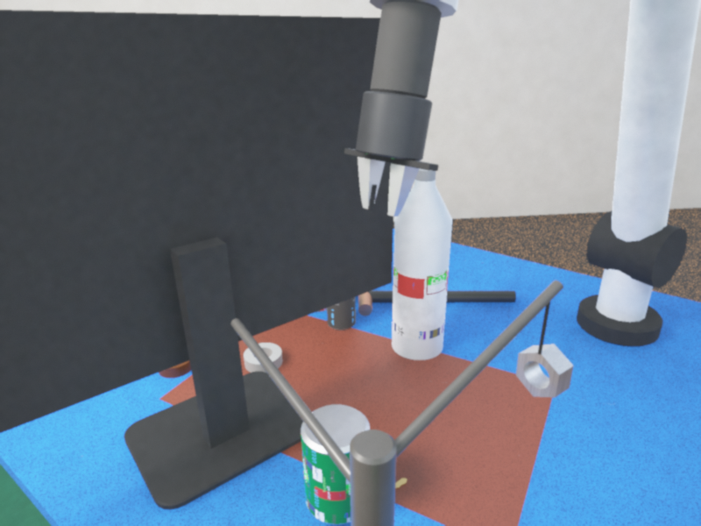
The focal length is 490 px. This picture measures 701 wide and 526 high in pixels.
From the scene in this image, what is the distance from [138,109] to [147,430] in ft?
1.393

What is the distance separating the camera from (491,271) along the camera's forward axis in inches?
44.54

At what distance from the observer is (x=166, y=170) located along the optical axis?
512 millimetres

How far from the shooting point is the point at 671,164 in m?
0.727

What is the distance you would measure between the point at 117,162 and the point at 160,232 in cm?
8.5

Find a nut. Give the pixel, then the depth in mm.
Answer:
(553,366), 330 mm

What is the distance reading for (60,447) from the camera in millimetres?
652

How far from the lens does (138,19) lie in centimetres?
45.4

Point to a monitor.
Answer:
(159, 208)

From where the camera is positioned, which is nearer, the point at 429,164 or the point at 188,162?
the point at 429,164

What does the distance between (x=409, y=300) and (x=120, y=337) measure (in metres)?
0.421

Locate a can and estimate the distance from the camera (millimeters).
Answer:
(322, 470), 507 millimeters

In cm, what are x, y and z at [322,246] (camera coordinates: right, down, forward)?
(-3.9, -2.2, 67.5)

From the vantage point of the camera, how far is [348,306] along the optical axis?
885mm

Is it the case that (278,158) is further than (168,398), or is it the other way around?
(168,398)

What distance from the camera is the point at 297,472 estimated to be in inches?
24.00

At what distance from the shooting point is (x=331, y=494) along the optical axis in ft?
1.703

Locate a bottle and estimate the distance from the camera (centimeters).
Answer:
(421, 271), 75.3 centimeters

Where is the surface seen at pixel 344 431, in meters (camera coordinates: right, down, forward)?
(-0.006, 0.178, 0.518)

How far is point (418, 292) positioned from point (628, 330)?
1.238ft

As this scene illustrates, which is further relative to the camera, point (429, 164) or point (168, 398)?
point (168, 398)
